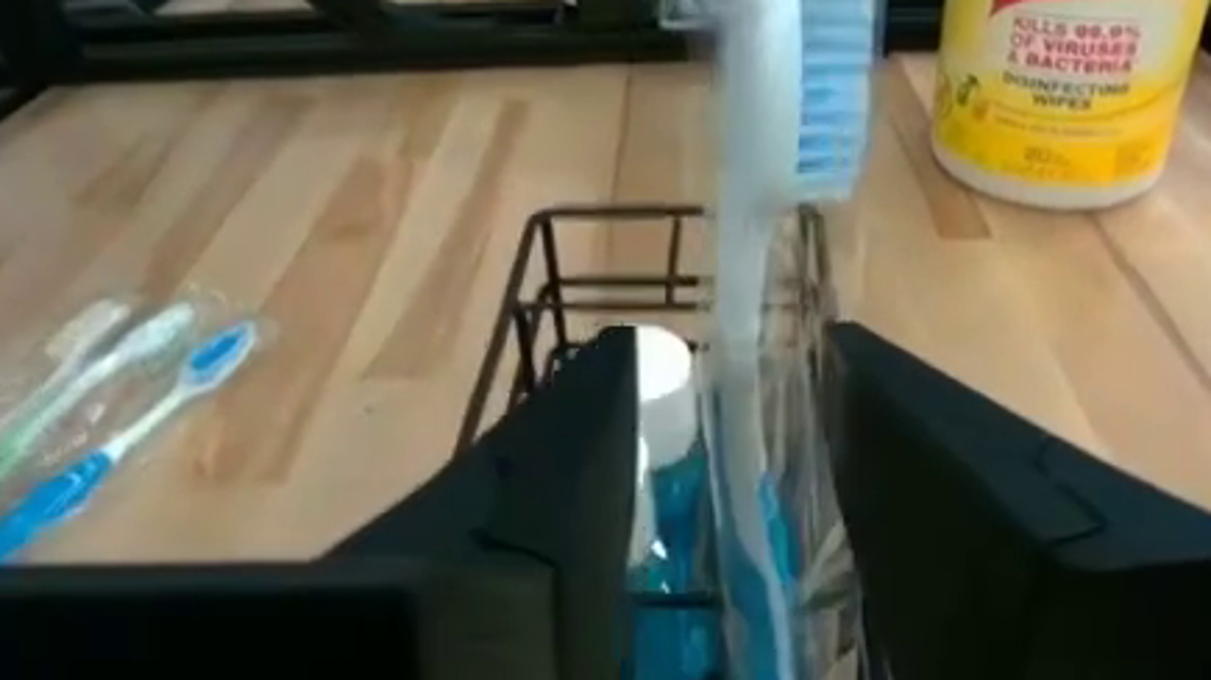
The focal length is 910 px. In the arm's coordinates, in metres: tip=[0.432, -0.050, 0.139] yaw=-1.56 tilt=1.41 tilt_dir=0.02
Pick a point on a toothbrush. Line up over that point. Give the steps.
Toothbrush: pixel (57, 500)
Spot straight below the gripper: below the picture
Gap right in the picture ≈ -0.211 m
Gap up in the picture ≈ 0.117 m
Picture right, in the arm's axes = (cos(yaw), sin(yaw)) = (cos(-1.56), sin(-1.56)) = (0.011, -1.000)
Picture up, in the arm's axes = (-sin(yaw), cos(yaw)) = (1.000, 0.011)
Move = gap right × picture right + gap up × picture up = -0.211 × (0.011, -1.000) + 0.117 × (1.000, 0.011) = (0.115, 0.212) m
Goal = tip + move = (0.432, -0.050) + (0.115, 0.212) = (0.547, 0.162) m
Distance to move = √(0.115² + 0.212²) = 0.241 m
Already lined up (within 0.02 m)? 0.241 ≥ 0.02, so no
